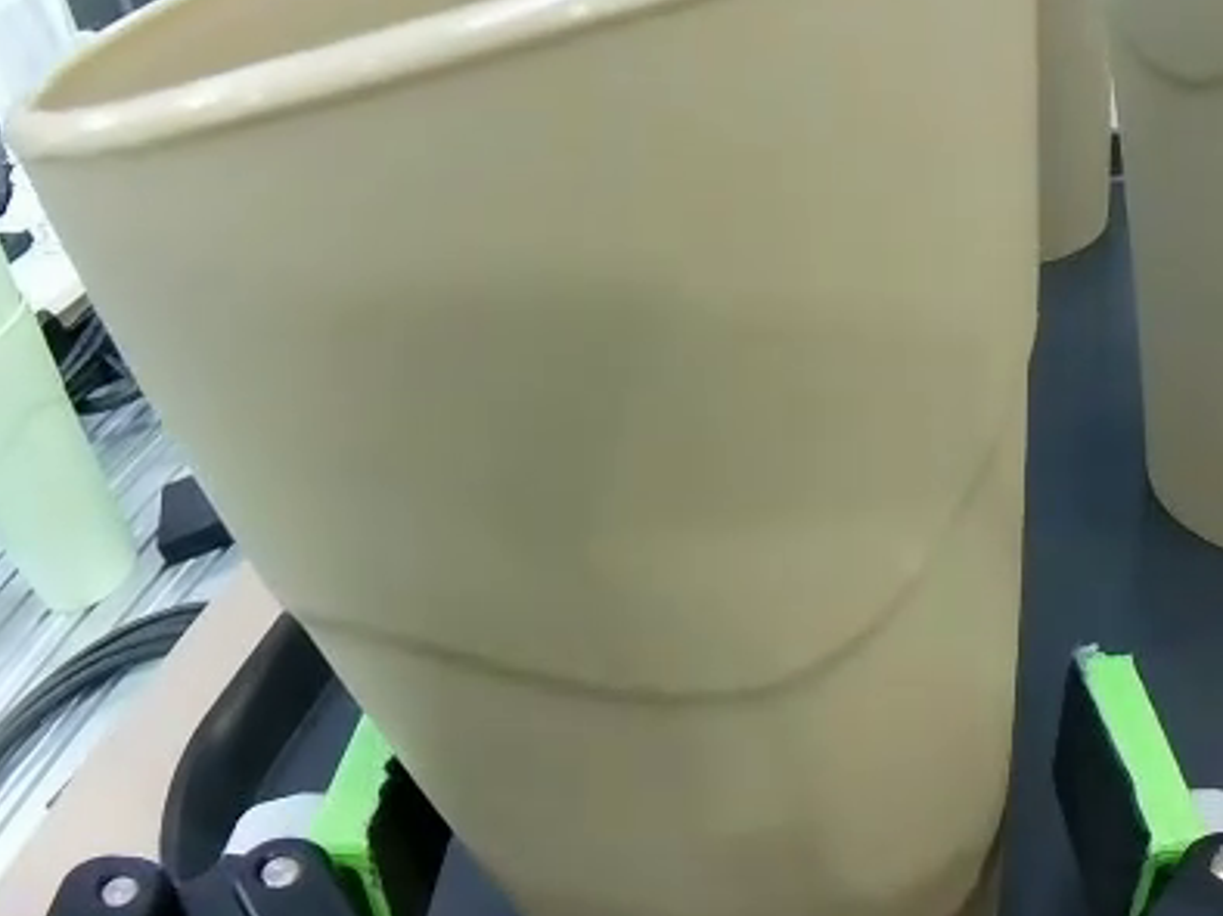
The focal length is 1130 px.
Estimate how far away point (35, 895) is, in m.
0.199
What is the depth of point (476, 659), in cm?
7.7
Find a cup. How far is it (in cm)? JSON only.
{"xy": [603, 420], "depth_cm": 6.4}
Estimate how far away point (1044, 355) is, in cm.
29.2
